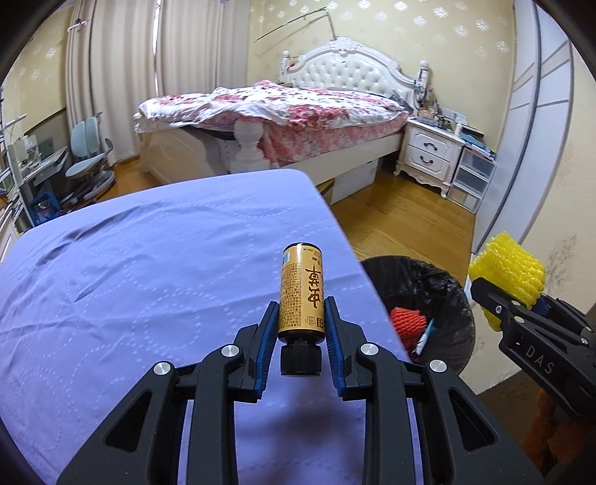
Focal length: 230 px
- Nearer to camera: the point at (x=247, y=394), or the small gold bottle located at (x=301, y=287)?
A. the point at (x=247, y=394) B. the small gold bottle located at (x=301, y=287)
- A. the point at (x=247, y=394)
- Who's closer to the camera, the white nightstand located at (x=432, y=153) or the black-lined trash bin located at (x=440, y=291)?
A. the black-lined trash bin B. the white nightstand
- A. the black-lined trash bin
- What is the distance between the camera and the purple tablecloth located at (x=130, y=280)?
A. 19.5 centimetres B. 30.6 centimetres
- A. 19.5 centimetres
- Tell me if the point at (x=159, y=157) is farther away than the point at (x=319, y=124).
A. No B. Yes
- B. Yes
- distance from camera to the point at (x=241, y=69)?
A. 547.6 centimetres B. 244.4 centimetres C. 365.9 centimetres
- B. 244.4 centimetres
